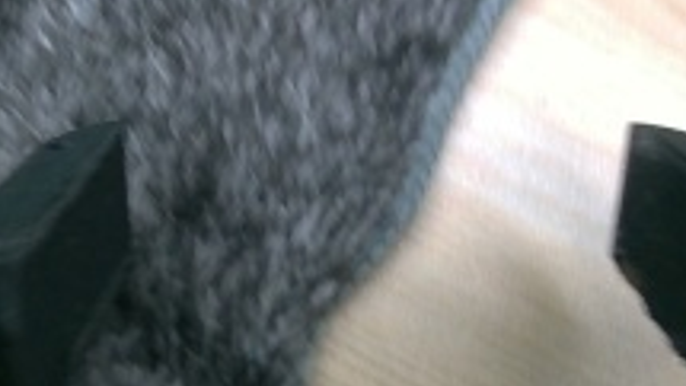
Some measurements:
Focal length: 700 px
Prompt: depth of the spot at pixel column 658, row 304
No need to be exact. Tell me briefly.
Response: Roughly 4 in.

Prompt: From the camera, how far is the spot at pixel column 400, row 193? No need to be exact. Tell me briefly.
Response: The depth is 5 in.

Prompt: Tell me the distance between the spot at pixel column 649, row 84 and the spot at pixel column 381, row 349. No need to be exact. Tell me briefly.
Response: I'd say 3 in.

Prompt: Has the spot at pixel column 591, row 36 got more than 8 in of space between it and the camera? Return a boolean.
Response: false

